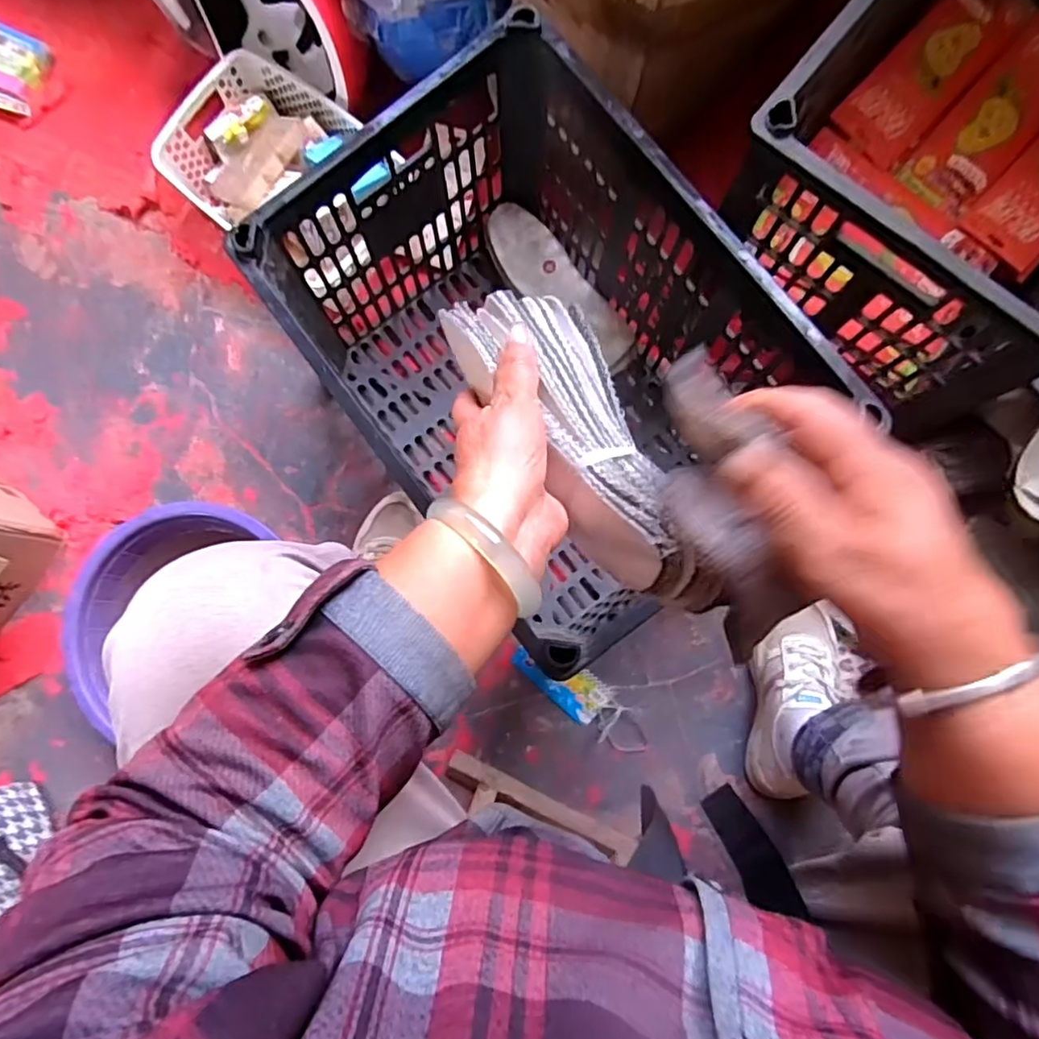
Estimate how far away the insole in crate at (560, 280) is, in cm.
75.4
